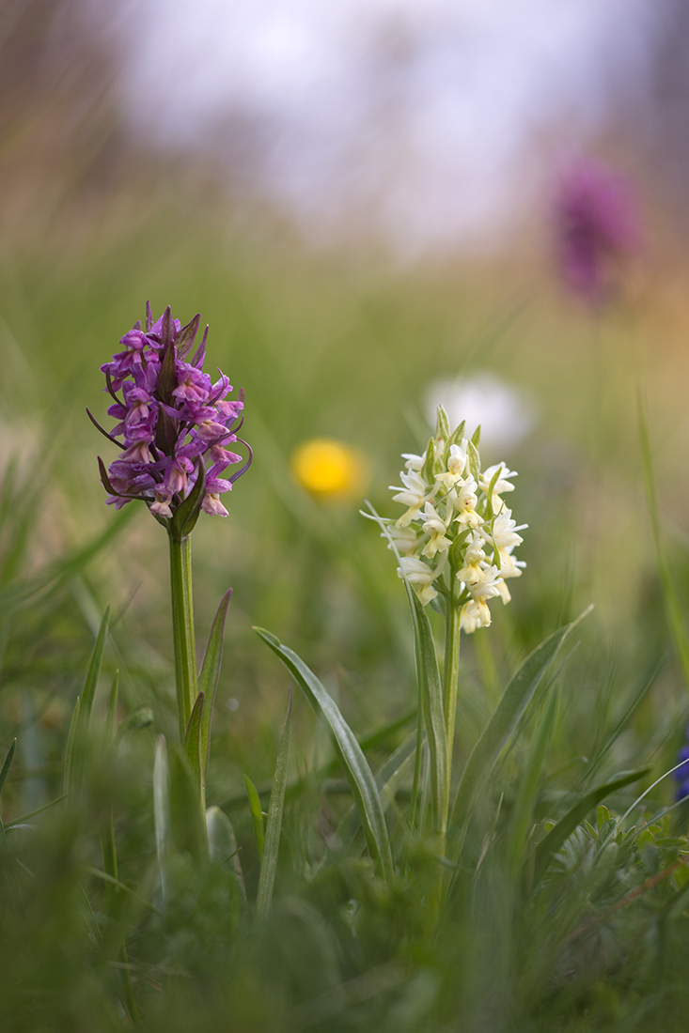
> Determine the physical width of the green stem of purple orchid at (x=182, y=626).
0.005m
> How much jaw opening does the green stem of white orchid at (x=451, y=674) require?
0.004m
